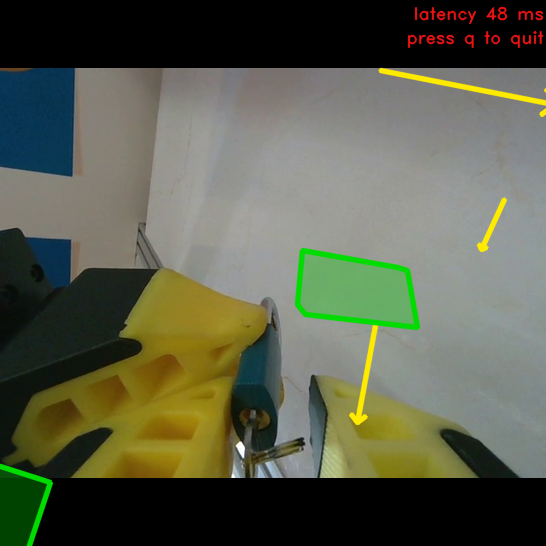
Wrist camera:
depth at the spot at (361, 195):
184 mm.
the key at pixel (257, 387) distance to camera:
77 mm.
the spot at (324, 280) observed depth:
210 mm.
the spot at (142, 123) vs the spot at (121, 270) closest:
The spot at (121, 270).
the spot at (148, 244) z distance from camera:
624 mm.
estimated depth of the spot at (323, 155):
211 mm.
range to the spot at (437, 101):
147 mm.
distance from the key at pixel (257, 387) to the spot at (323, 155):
171 mm.
